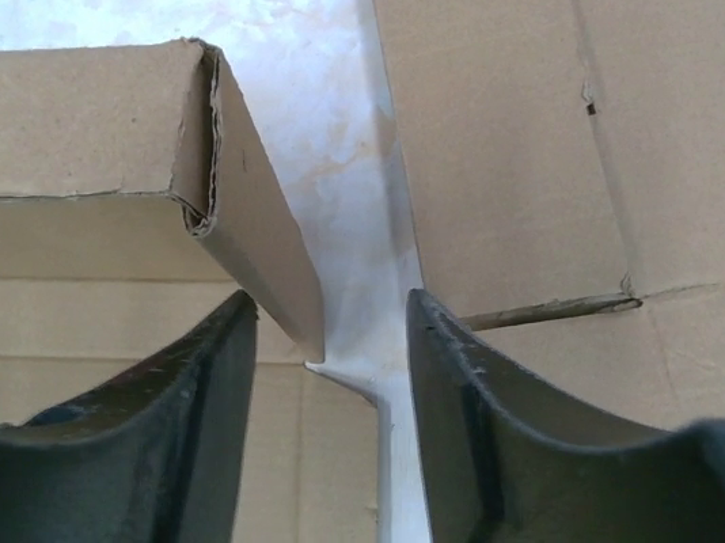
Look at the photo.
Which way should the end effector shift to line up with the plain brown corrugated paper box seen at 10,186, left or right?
Left.
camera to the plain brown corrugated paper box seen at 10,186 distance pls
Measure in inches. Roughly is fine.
4 inches.
